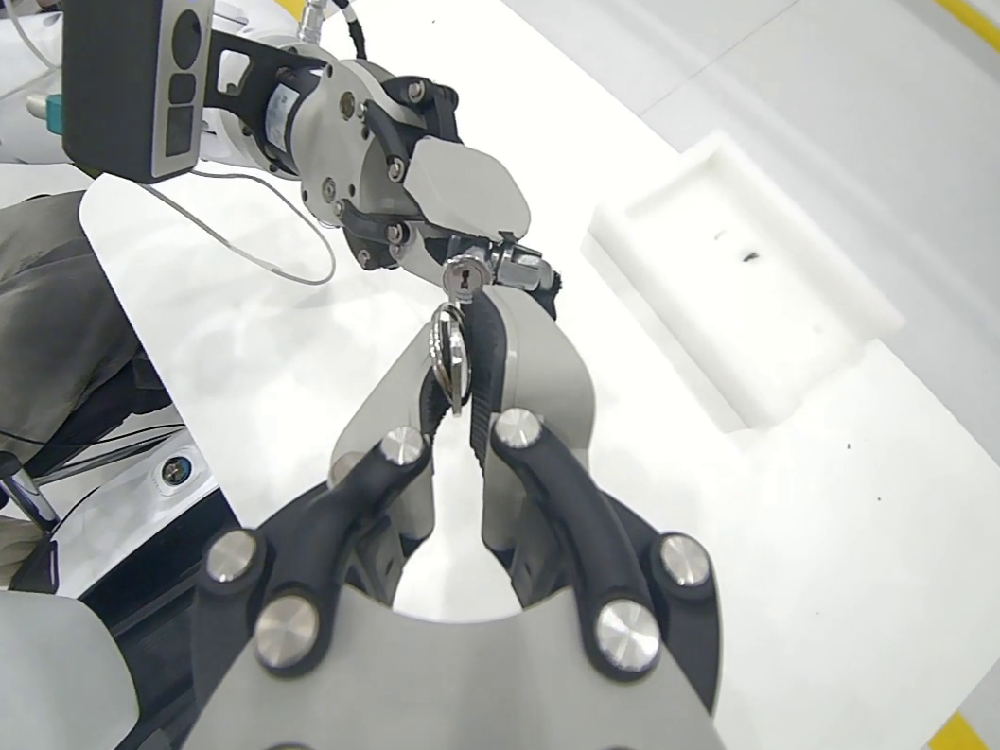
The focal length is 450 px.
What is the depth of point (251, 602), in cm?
6.2
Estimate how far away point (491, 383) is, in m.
0.095
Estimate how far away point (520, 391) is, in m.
0.089
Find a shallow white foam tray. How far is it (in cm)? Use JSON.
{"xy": [766, 309], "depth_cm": 43.4}
